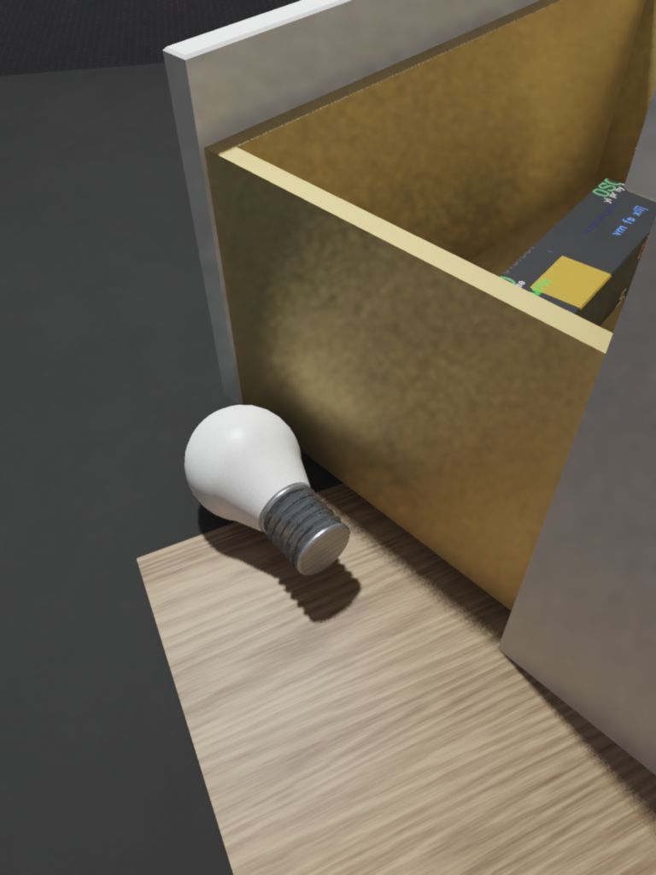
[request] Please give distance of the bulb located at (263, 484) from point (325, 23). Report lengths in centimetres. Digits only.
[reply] 17.1
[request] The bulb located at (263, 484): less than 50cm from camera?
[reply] yep
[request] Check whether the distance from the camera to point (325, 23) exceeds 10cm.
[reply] yep
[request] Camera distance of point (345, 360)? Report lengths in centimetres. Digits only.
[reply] 25.5
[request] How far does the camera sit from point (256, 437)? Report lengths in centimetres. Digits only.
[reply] 27.5
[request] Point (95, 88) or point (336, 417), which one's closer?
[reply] point (336, 417)
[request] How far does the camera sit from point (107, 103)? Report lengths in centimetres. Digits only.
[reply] 59.6
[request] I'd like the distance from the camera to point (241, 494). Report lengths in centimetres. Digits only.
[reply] 27.2
